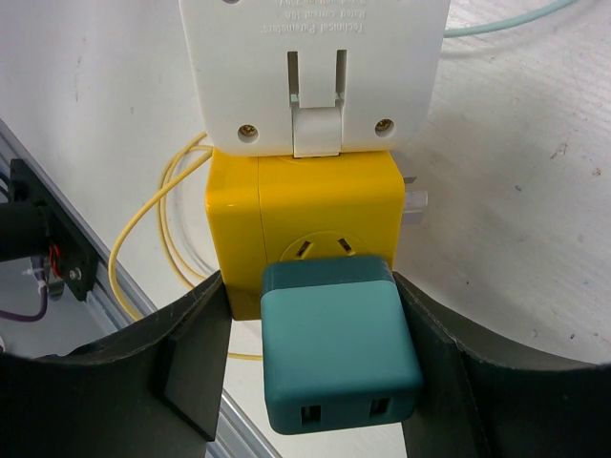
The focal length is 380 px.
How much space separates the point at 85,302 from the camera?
41.8 centimetres

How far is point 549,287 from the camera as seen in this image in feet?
0.515

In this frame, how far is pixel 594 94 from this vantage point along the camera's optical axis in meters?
0.137

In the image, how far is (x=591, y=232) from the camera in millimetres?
145

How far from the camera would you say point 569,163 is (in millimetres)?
145

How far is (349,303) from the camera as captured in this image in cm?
10.6

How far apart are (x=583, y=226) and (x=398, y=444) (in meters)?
0.153

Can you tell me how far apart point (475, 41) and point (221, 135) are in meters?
0.120

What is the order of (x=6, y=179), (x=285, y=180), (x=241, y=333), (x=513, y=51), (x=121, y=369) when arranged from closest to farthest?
(x=121, y=369) < (x=285, y=180) < (x=513, y=51) < (x=241, y=333) < (x=6, y=179)

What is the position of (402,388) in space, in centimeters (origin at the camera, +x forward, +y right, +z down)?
(9.3, 2.2, 3.8)

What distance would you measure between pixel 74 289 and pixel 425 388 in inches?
17.12

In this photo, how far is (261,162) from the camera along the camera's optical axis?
114 millimetres

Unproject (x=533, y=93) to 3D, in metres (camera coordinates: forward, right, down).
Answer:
(0.148, 0.088, -0.057)

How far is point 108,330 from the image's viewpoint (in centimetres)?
39.4

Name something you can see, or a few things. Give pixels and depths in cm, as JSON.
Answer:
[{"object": "yellow cube socket", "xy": [285, 216], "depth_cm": 10.8}, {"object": "white adapter", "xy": [315, 67], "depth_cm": 9.2}, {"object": "teal plug", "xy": [339, 353], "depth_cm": 9.7}]

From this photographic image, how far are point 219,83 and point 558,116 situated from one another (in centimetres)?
13.0

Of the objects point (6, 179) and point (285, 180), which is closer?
point (285, 180)

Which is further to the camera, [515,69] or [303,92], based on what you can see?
[515,69]
